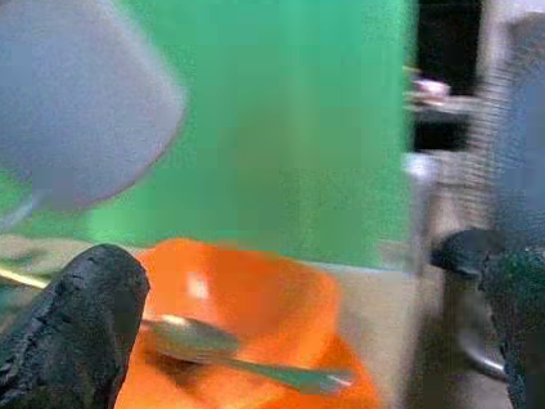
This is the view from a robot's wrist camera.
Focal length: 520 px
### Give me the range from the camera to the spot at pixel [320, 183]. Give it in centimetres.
45.0

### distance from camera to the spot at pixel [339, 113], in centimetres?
42.3

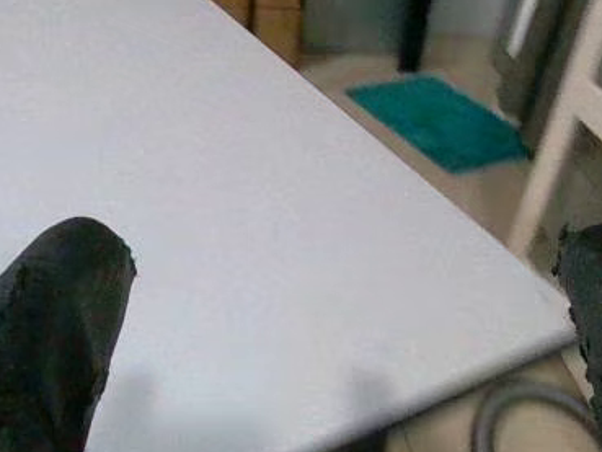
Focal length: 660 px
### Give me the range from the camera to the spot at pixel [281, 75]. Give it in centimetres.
46.1

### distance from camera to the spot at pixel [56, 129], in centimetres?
37.9

